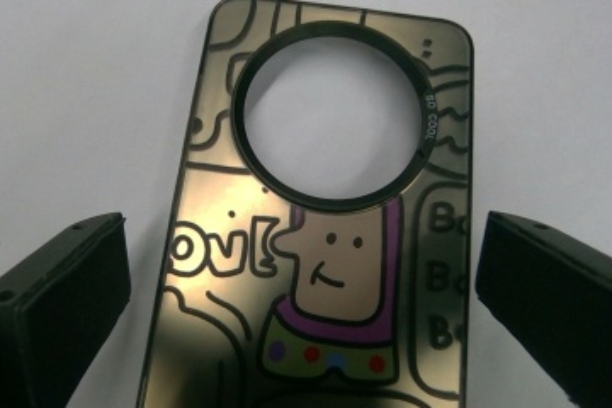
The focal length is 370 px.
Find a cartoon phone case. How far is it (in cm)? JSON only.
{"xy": [310, 313], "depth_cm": 9.3}
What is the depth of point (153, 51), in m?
0.119
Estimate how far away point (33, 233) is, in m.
0.108
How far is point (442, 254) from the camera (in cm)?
9.6
